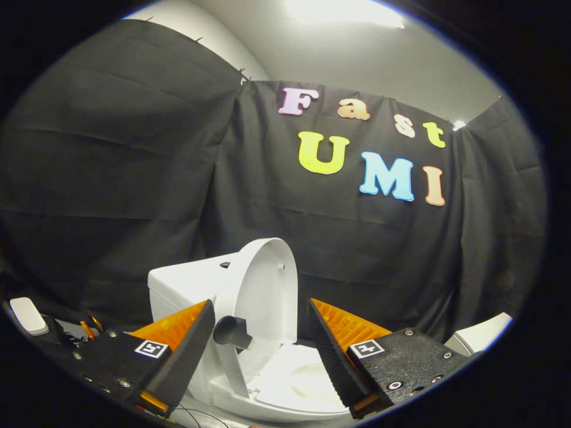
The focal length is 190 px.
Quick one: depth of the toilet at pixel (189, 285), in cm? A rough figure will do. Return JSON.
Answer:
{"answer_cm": 25}
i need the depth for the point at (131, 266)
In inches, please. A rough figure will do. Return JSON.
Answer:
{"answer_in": 26}
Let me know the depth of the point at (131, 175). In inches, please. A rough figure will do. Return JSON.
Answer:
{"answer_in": 25}
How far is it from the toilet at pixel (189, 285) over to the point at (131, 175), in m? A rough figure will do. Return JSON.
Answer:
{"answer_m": 0.71}
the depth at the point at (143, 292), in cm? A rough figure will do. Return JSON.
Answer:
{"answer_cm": 70}
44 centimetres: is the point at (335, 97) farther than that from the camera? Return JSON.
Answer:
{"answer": true}
